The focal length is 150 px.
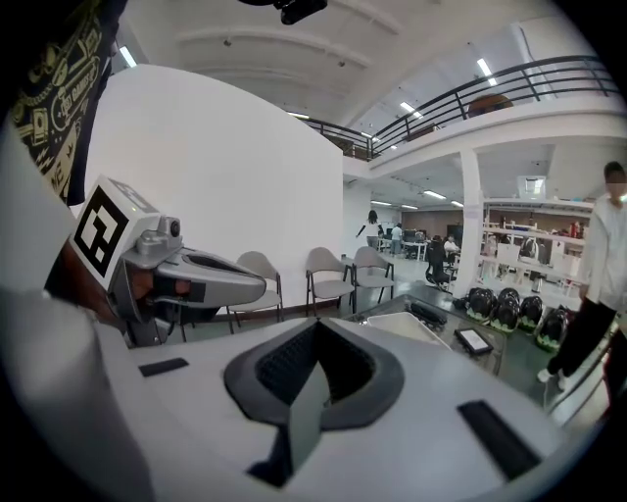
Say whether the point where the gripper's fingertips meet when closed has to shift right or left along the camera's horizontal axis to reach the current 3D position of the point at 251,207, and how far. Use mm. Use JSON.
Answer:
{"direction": "left", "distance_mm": 629}

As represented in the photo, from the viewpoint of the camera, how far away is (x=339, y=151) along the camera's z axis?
1680mm

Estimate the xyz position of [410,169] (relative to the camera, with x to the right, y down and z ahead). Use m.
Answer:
(2.013, -1.709, 2.680)

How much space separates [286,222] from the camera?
4.974 ft

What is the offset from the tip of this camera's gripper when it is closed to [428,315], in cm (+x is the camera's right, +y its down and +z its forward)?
(52.7, 26.2, 46.0)

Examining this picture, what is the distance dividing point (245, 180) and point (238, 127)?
0.57 metres

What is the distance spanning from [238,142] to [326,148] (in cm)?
99.1

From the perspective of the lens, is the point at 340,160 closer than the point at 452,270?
Yes

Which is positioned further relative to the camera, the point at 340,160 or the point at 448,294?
the point at 448,294

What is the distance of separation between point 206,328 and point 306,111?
20.178ft

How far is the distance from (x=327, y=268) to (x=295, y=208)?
76.6 cm

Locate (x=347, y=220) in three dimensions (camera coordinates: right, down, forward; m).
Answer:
(1.031, -0.979, 5.077)

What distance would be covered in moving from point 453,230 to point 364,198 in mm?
3932

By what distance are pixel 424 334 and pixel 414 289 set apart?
2.45 metres

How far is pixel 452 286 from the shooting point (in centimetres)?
220.3

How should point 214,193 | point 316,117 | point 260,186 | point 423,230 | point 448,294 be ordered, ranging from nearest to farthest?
point 214,193
point 260,186
point 448,294
point 316,117
point 423,230

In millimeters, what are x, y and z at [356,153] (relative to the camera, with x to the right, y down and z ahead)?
(1100, -2723, 3778)

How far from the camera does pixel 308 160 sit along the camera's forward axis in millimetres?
1508

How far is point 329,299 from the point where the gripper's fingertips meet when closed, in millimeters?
1920

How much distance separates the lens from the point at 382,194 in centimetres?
547.2

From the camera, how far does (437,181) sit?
3543 millimetres

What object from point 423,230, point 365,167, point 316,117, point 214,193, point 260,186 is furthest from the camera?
point 423,230

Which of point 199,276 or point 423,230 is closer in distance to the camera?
point 199,276

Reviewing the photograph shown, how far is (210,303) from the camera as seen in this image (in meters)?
0.11

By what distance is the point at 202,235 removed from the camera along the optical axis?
3.752 feet

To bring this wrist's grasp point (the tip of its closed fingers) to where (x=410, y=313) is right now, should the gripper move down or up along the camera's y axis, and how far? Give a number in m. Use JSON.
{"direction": "down", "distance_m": 0.276}

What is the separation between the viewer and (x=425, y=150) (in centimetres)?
209.1
